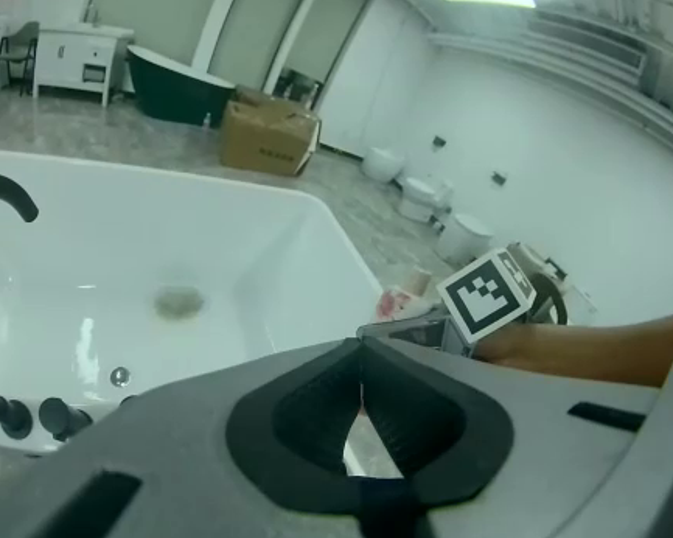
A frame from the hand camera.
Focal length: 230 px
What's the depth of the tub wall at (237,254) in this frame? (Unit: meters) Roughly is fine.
About 0.92 m from the camera.
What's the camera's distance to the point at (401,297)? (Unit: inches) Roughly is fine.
Maybe 11 in.
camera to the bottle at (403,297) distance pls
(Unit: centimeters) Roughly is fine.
I'd say 28 cm.
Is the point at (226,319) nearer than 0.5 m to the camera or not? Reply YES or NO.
NO
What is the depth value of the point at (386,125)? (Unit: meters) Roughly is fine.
Approximately 3.61 m.
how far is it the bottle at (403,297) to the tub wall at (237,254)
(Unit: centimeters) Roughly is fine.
They're about 81 cm apart.
